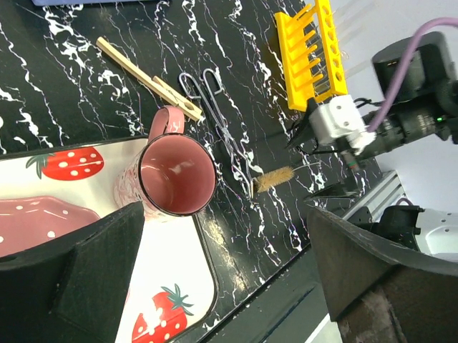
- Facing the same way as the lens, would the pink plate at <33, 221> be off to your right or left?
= left
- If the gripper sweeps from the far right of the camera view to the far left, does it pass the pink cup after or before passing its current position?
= after
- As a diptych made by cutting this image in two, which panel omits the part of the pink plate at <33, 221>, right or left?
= right
